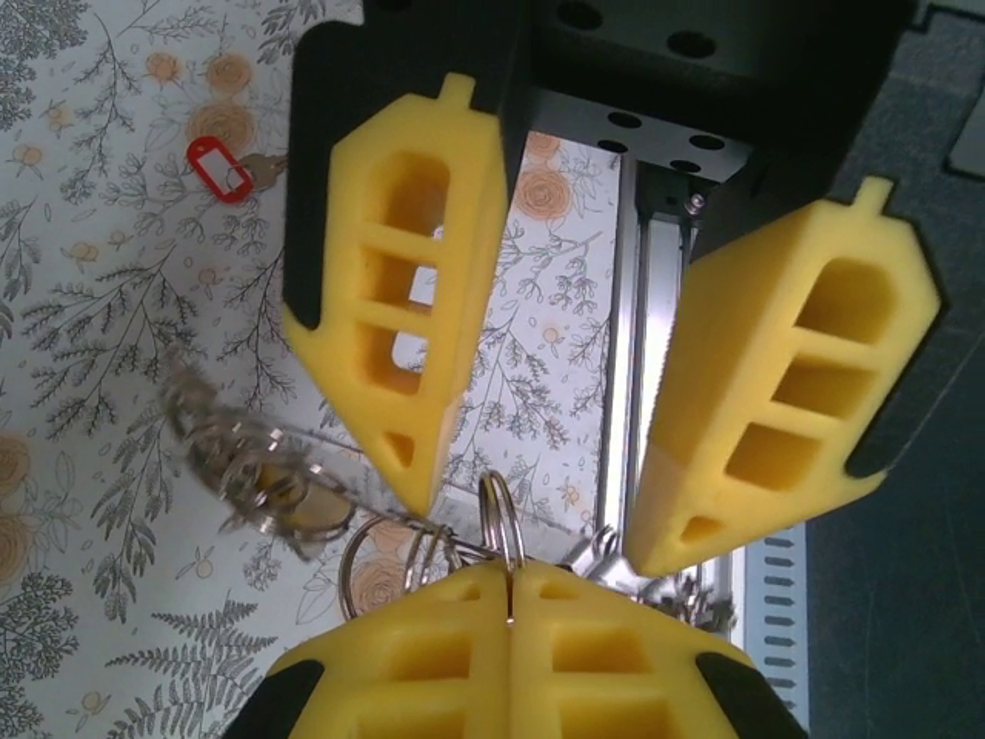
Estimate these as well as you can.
(1) In this image, is the red key tag narrower than 1.1 centimeters?
a. No
b. Yes
Solution: a
